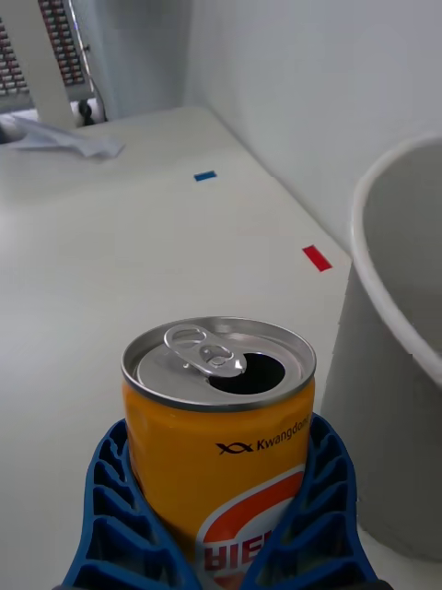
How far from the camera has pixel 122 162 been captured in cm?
59.0

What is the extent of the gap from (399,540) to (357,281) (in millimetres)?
221

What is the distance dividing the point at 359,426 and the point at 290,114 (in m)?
0.413

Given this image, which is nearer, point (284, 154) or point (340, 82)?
point (340, 82)

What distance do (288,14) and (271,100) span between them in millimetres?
107

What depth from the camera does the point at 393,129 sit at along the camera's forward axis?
329 millimetres

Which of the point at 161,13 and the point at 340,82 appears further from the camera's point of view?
the point at 161,13

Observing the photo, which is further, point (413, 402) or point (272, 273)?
point (272, 273)

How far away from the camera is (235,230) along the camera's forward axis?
47.6 cm

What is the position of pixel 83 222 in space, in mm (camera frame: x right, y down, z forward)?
(-188, -101, 498)

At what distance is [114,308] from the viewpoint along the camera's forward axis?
1.325 ft

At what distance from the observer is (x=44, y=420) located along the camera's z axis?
32.6 cm

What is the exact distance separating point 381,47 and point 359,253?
27.2 cm

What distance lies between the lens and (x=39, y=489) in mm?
291

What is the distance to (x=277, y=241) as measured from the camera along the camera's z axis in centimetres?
46.1

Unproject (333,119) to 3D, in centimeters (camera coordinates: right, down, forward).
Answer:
(12.6, -19.5, 39.6)

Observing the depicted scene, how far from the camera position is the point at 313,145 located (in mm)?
448
